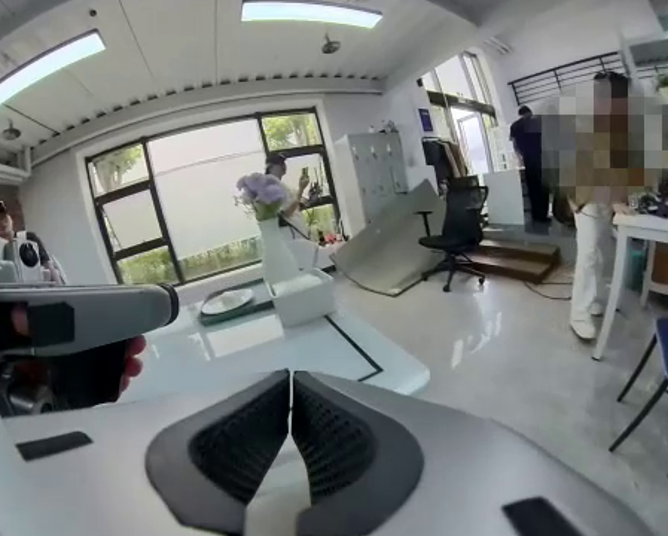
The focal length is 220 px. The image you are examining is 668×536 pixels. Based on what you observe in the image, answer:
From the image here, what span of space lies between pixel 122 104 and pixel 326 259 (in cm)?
353.0

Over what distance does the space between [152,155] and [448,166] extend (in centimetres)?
461.4

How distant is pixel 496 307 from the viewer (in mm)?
1681

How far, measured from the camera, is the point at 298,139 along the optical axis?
3187mm

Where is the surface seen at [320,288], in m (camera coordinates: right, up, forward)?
(-0.025, -0.039, 0.433)

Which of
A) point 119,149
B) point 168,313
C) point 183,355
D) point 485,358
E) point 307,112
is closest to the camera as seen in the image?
point 168,313

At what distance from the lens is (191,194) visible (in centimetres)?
263.9

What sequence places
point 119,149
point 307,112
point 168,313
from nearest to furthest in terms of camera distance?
point 168,313
point 119,149
point 307,112

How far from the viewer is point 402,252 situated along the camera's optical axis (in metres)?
2.77

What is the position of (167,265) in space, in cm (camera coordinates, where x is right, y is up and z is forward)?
(-232.5, 2.9, 263.9)

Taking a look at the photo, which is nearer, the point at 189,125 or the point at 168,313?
the point at 168,313

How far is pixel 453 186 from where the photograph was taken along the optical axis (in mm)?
2500

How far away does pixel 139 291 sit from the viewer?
9.0cm

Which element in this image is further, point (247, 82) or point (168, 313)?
point (247, 82)

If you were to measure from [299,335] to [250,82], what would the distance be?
11.179ft

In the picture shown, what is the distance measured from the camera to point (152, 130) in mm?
2106

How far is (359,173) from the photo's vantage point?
113.89 inches

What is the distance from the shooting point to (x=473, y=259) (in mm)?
2440

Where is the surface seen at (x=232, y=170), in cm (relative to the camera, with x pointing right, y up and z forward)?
(-140.6, 140.8, 284.6)

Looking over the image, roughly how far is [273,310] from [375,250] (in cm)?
246.5

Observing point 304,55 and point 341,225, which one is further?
point 341,225

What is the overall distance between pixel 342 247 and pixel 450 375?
201.6cm

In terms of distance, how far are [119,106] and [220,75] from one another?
4.425 ft
